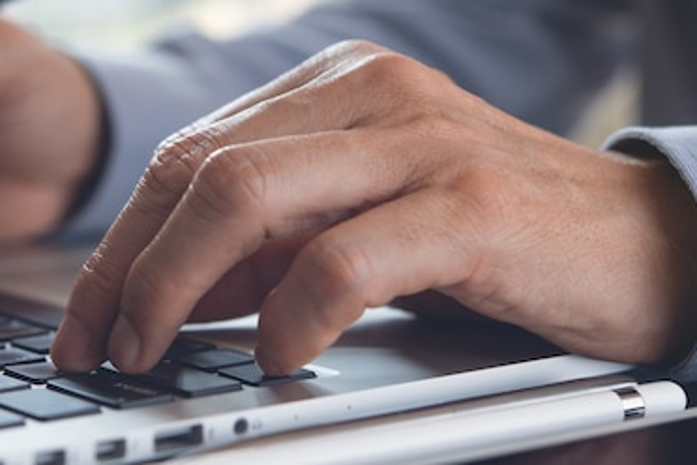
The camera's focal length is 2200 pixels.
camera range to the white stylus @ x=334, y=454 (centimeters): 43.4
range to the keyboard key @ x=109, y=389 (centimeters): 46.9
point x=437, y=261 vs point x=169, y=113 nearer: point x=437, y=261
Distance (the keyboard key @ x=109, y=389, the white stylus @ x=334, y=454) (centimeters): 5.8
